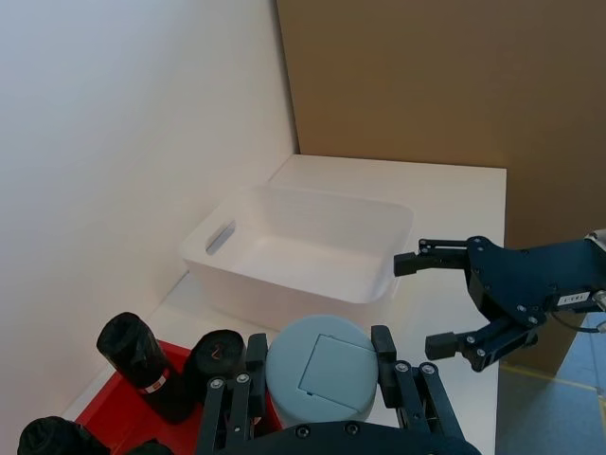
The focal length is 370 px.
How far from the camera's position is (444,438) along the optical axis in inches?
5.02

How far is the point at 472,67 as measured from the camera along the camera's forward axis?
2.295ft

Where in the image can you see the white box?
(295,283)

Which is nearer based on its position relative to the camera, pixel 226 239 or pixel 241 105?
pixel 226 239

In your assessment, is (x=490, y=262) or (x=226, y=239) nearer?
(x=490, y=262)

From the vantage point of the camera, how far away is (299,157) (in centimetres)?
95.8

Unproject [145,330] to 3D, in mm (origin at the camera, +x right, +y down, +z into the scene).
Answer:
(-156, 105, 362)

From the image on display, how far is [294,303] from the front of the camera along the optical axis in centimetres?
45.3

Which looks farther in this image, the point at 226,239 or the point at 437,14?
the point at 437,14

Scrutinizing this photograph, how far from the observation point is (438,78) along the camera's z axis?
2.407ft

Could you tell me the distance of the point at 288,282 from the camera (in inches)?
23.71

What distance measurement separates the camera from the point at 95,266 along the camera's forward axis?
48.7 centimetres

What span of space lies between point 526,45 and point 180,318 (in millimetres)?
743

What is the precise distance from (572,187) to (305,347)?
80.3cm

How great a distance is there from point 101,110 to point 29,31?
0.345ft

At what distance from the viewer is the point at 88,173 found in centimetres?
46.3

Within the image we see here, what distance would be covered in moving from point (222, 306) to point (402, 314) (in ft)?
0.86

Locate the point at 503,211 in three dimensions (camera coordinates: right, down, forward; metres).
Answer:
(0.359, -0.019, 0.672)
